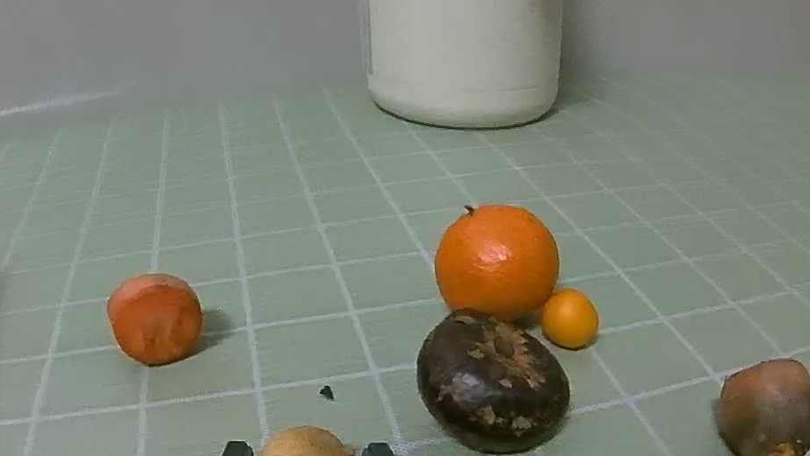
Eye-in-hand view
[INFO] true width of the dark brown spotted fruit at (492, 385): 1.7 in.
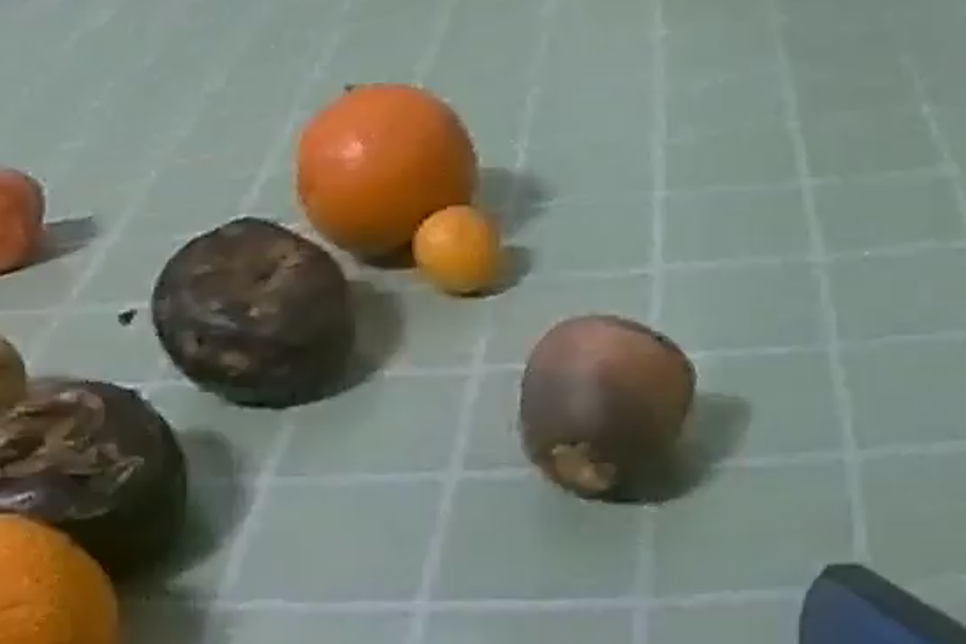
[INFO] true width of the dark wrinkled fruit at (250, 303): 1.7 in.
